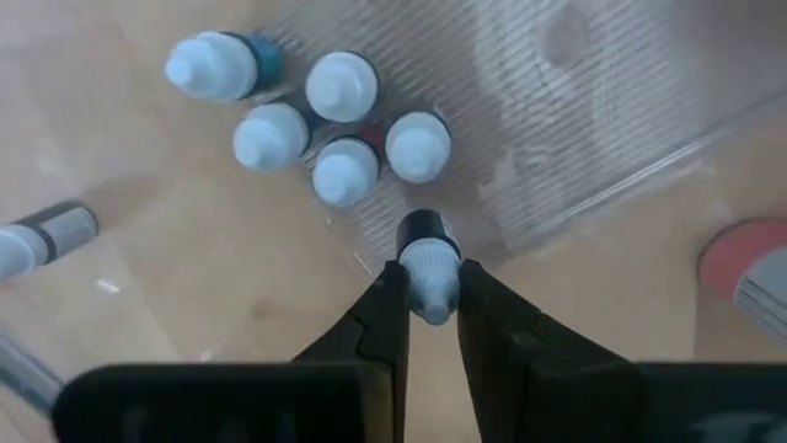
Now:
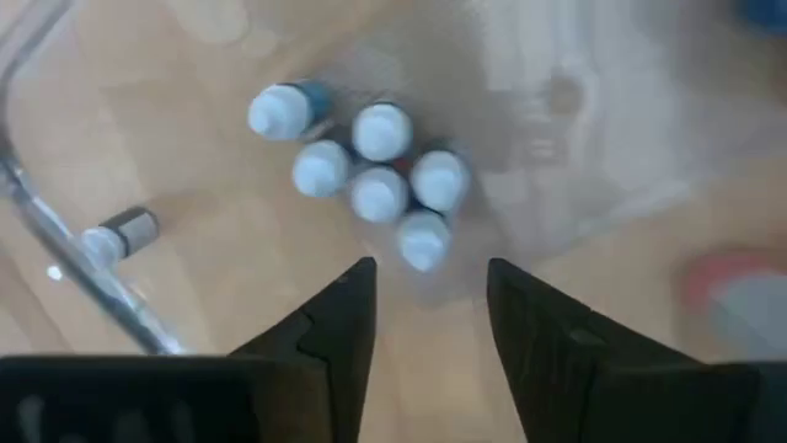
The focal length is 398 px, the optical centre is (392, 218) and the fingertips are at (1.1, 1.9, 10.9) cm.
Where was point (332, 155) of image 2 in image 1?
[283, 120]
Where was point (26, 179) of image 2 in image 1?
out of view
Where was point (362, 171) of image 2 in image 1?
[323, 141]
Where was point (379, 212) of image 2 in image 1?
[346, 191]
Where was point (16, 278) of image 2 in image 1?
out of view
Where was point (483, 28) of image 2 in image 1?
out of view
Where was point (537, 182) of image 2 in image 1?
[532, 150]
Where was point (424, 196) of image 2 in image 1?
[400, 167]
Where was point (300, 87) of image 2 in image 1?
[240, 37]
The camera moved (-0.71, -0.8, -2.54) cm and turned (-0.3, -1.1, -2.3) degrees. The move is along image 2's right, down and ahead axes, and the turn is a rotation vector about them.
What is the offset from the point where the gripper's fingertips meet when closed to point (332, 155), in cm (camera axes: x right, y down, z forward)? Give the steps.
Match in image 1: (283, 120)
Lens distortion: small
Corrected for the turn = (283, 120) rotated by (0.3, 1.1, 2.3) degrees = (295, 114)
Parallax in y = 114 - 155 = -41 px
Pixels from centre = 114 - 218 = -104 px
Depth = (focal length · move down - pixels from centre · move ahead) / parallax = (398 · (-0.8) - (-104) · (-2.54)) / (-41) = (-318.4 - 264.16) / (-41) = -582.56 / (-41) = 14.2 cm
Right of the camera = (x - centre x) · depth / focal length = (332 - 392) · 14.2 / 398 = -2.1 cm
Down from the camera = (y - centre y) · depth / focal length = (155 - 218) · 14.2 / 398 = -2.2 cm
Offset = (right, down, depth) - fingertips = (-2.1, -2.2, 14.2) - (1.1, 1.9, 10.9) = (-3.2, -4.1, 3.3) cm
Between the fingers? no
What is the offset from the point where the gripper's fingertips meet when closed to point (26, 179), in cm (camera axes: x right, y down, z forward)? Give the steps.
Match in image 1: out of view, so can't triangulate
Estimated depth ≈ 18.7 cm
Right of the camera ≈ -17.4 cm
Down from the camera ≈ -1.9 cm
Offset = (right, down, depth) - fingertips = (-17.4, -1.9, 18.7) - (1.1, 1.9, 10.9) = (-18.5, -3.8, 7.8) cm
Between the fingers? no
